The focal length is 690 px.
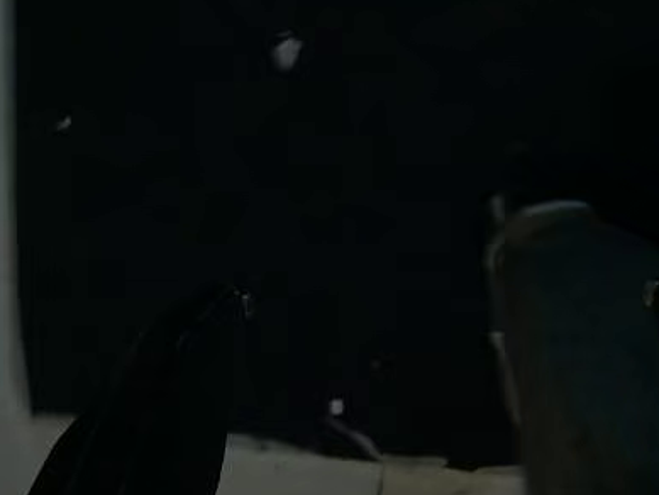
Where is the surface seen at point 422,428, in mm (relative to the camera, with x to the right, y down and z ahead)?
(91, 174, 667)

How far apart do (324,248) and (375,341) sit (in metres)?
0.10

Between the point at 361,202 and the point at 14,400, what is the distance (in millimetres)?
393

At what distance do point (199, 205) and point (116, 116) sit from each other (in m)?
0.10

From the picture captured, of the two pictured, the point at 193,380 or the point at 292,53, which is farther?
the point at 292,53

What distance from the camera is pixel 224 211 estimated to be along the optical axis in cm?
61.1

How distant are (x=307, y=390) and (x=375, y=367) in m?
0.07

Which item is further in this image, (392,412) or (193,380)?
(392,412)

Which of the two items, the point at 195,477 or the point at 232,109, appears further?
the point at 232,109

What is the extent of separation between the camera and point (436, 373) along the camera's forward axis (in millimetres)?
644

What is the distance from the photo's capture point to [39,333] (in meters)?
0.67

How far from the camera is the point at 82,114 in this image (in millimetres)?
602

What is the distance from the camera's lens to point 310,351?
0.64 m

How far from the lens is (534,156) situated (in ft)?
1.86

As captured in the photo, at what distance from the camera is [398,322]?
63.1 cm

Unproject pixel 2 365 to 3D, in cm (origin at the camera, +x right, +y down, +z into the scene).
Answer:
(-30.8, 11.1, 69.4)

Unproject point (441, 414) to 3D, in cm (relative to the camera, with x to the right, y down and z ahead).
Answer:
(10.8, 15.9, 65.9)

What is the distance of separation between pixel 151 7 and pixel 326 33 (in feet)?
0.47

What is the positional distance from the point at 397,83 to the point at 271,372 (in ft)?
0.94

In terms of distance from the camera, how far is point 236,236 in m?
0.62

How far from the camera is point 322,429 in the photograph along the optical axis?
0.67 m
